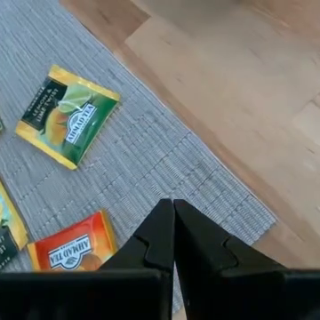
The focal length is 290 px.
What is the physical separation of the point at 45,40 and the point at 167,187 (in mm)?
183

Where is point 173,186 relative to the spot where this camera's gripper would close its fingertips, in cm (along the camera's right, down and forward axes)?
(0.2, -0.3, 6.5)

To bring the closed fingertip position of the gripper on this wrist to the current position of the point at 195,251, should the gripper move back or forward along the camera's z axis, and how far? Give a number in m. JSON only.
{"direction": "back", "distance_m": 0.038}

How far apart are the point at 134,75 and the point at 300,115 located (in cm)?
11.4

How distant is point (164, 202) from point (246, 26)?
148mm

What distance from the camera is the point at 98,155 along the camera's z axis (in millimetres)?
197

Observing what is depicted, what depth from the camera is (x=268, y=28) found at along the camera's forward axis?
187 millimetres

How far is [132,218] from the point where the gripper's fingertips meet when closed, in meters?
0.073

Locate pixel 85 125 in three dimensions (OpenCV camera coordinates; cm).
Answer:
(-5.5, -2.5, 20.9)

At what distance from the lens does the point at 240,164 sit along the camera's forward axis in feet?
0.544

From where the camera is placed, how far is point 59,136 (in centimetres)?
21.5

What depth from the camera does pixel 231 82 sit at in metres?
0.183

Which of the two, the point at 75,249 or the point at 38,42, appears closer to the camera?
the point at 75,249

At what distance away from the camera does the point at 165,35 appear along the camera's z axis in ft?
0.694

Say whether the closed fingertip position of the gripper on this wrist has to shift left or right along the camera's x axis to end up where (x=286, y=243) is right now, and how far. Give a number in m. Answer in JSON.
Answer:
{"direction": "right", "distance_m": 0.058}

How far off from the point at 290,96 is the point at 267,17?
6.0 centimetres

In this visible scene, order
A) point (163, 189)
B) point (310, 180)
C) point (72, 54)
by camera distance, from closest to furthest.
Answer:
point (310, 180) < point (163, 189) < point (72, 54)

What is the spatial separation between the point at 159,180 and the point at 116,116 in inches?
2.29

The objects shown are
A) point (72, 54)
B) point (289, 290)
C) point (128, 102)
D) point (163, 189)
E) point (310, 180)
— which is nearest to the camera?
point (289, 290)

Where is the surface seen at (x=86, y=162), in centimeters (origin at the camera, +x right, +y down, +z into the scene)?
(-5.2, 0.2, 19.9)

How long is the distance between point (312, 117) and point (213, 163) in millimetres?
59

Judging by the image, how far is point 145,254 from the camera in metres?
0.063

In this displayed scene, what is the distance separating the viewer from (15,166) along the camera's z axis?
0.220m

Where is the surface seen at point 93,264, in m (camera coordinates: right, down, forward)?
(-0.041, 0.064, 0.174)

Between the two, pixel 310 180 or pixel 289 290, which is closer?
pixel 289 290

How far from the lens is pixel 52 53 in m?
0.246

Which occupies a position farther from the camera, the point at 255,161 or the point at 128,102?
the point at 128,102
